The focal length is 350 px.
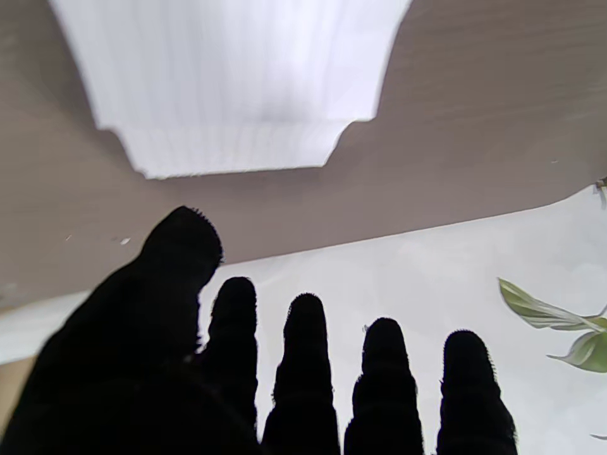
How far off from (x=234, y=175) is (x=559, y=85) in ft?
0.60

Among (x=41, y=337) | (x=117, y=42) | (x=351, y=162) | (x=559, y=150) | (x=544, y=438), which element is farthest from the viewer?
(x=41, y=337)

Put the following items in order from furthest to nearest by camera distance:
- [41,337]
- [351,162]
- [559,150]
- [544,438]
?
[41,337] → [544,438] → [559,150] → [351,162]

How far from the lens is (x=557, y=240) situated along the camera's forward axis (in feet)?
1.30

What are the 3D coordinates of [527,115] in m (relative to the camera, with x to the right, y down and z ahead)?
(0.134, -0.066, 0.203)

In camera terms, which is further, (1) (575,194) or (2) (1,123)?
(1) (575,194)

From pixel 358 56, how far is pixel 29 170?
0.16 meters

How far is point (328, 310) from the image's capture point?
1.271ft

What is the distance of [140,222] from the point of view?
0.25 m

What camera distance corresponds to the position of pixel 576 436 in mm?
326

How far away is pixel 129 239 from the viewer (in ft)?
0.90

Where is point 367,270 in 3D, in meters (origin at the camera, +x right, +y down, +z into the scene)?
(0.075, 0.050, 0.401)

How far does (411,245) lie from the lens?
0.41 meters

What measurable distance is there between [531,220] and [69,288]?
21.10 inches

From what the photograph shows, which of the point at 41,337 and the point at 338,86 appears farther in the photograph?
the point at 41,337

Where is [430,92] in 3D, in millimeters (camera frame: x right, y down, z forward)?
(62, -65, 167)

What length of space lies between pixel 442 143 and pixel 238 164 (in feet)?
0.42

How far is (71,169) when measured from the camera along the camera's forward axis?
0.17 meters

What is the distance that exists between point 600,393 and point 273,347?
340 mm

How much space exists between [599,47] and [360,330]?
0.30 m

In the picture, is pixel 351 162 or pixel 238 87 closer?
pixel 238 87

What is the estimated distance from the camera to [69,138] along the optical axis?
0.15 m

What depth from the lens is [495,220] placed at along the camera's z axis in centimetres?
41.3
